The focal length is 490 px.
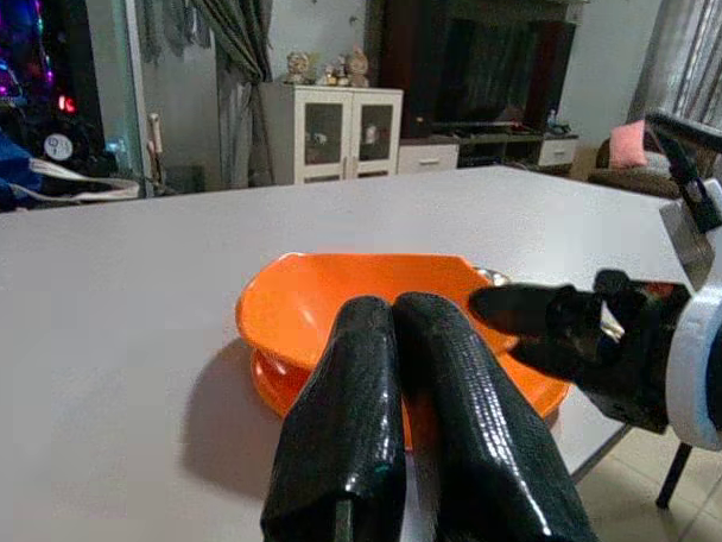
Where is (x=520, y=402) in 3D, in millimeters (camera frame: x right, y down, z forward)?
(21, 17, 64)

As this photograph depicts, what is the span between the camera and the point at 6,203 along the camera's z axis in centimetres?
82.0

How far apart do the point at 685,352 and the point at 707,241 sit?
0.188 ft

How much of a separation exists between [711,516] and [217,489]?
1061 millimetres

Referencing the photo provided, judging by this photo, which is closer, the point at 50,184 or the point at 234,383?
the point at 234,383

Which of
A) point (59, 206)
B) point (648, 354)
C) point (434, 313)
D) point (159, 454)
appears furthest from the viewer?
point (59, 206)

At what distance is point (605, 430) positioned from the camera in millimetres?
319

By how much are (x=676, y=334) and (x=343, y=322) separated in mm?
153

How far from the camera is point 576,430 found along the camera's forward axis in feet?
1.033

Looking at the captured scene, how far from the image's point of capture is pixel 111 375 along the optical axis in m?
0.341

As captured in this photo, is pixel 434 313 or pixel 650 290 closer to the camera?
pixel 434 313

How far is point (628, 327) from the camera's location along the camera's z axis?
210mm

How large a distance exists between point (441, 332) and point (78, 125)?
1129mm

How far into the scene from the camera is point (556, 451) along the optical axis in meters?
0.061

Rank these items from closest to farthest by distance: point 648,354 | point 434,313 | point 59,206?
point 434,313 < point 648,354 < point 59,206

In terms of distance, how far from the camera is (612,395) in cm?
20.7

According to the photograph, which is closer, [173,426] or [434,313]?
[434,313]

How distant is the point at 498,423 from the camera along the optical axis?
59 mm

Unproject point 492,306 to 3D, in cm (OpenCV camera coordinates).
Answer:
(7.4, 2.0, 27.5)

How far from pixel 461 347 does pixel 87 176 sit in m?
1.046

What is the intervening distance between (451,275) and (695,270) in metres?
0.173

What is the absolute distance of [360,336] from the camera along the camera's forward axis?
0.251ft

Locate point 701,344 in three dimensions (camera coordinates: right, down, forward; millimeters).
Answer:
(120, 26, 170)
